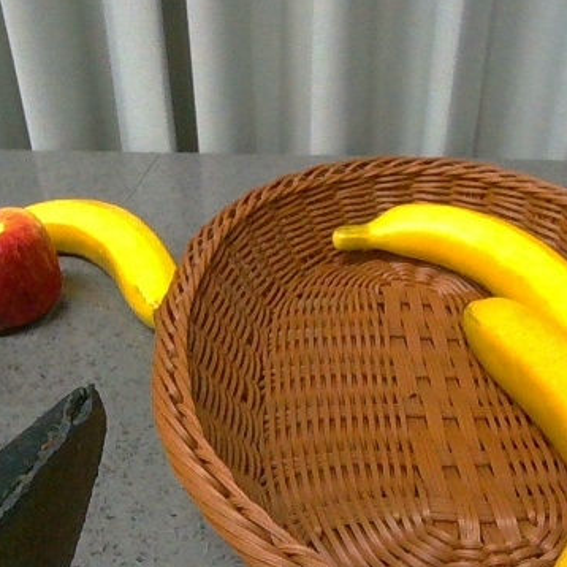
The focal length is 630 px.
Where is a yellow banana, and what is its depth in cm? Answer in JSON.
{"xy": [95, 230], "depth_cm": 41.8}
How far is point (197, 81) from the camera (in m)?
0.610
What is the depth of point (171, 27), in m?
0.596
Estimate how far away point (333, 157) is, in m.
0.637
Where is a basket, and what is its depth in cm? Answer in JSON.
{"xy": [339, 436], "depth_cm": 29.0}
